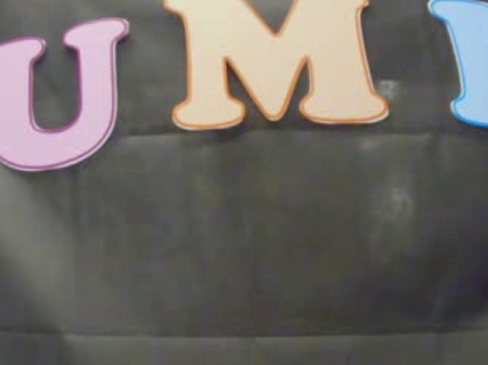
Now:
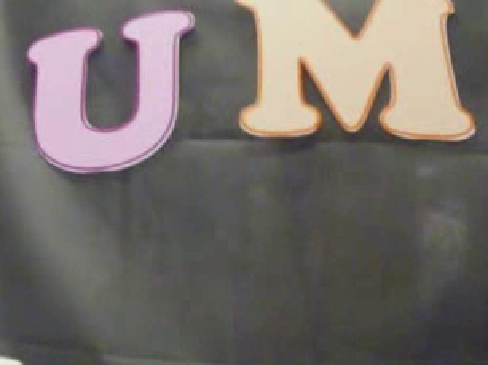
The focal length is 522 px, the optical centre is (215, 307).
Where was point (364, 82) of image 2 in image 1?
[284, 75]
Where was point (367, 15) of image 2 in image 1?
[287, 13]
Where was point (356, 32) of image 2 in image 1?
[276, 30]
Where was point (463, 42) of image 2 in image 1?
[377, 32]
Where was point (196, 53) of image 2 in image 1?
[132, 56]
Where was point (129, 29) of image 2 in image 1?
[70, 37]
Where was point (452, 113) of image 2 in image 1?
[366, 99]
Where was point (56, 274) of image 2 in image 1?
[16, 265]
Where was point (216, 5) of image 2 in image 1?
[148, 11]
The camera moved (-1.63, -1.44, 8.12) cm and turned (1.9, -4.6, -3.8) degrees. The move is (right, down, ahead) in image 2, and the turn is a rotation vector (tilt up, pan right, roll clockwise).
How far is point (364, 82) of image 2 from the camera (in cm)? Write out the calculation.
Same point in image 1: (284, 75)
Lens distortion: too large to triangulate
Depth by eye: about 65.7 cm
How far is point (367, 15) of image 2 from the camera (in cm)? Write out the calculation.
Same point in image 1: (287, 13)
Lens distortion: too large to triangulate
Depth by eye: about 64.5 cm
